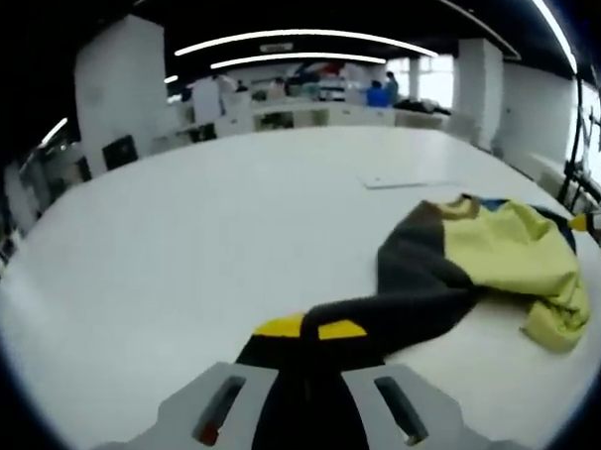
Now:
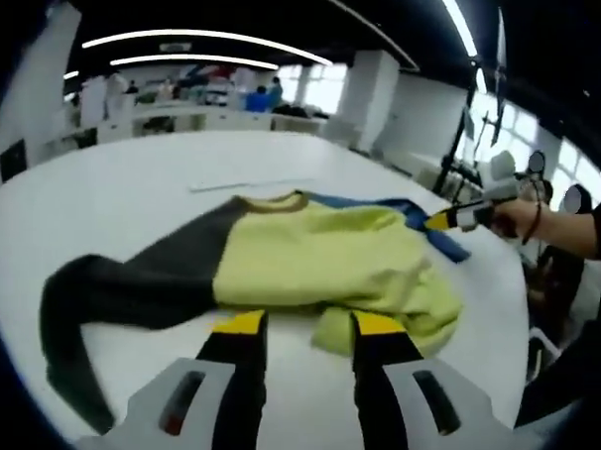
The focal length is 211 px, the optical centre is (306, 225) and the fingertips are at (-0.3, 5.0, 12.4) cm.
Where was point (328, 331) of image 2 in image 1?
[533, 322]
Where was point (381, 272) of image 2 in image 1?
[567, 273]
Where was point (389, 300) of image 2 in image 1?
[565, 298]
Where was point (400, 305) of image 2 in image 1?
[568, 303]
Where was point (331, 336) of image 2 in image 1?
[536, 326]
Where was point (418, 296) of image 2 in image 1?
[575, 297]
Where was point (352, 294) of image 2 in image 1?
[550, 293]
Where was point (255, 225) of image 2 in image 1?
[457, 232]
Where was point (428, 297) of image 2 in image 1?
[579, 298]
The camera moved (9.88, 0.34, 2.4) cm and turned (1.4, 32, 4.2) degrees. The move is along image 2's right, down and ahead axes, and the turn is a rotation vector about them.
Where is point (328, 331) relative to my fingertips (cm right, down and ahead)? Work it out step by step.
Same point in image 1: (533, 322)
Lens distortion: too large to triangulate
Depth by eye ≈ 14.7 cm
Right of the camera ≈ 1.7 cm
Down from the camera ≈ 8.2 cm
Offset = (right, down, depth) − fingertips = (1.7, 8.2, 14.7) − (-0.3, 5.0, 12.4) = (2.0, 3.2, 2.3) cm
If I closed now, would that point be between the fingertips? no
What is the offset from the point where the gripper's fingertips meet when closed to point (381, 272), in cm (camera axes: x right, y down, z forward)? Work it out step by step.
Same point in image 1: (567, 273)
Lens distortion: too large to triangulate
Depth by eye ≈ 16.8 cm
Right of the camera ≈ 6.3 cm
Down from the camera ≈ 3.9 cm
Offset = (right, down, depth) − fingertips = (6.3, 3.9, 16.8) − (-0.3, 5.0, 12.4) = (6.6, -1.1, 4.4) cm
If I closed now, would that point be between the fingertips? no
